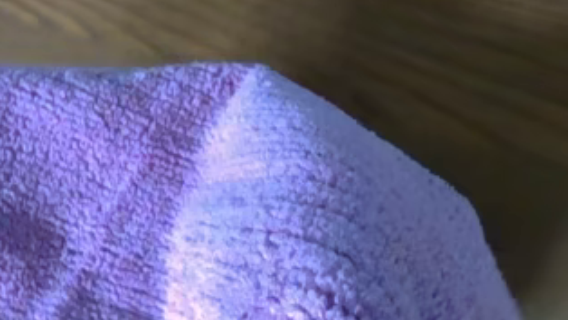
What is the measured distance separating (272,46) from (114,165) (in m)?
0.253

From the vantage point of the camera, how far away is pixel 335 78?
393 mm

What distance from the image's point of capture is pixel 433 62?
362 mm

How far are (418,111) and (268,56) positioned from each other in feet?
0.385

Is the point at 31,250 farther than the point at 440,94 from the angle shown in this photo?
No

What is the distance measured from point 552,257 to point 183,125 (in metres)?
0.229

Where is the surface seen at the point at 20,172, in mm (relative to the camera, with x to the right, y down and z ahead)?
(-78, 4, 186)

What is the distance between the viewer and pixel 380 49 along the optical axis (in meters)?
0.381

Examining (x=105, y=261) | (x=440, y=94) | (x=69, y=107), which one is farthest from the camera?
(x=440, y=94)

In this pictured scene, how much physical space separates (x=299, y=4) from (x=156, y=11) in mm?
123

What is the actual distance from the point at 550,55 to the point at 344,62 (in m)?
0.129

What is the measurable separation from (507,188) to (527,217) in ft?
0.067

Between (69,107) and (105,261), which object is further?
(69,107)

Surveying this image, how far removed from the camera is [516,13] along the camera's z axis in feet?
1.124

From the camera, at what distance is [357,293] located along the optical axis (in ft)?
0.302

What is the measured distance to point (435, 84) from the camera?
1.180ft

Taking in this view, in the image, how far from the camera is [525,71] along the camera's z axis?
335 millimetres

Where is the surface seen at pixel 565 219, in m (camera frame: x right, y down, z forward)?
(0.157, 0.033, 0.311)

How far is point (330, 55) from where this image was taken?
1.304ft

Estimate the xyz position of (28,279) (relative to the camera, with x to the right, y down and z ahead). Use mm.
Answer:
(-72, 34, 172)

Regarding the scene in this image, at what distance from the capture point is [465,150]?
0.344m

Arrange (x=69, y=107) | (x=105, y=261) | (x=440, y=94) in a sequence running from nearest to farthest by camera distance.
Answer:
(x=105, y=261) → (x=69, y=107) → (x=440, y=94)

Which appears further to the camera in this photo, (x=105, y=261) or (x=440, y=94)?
(x=440, y=94)
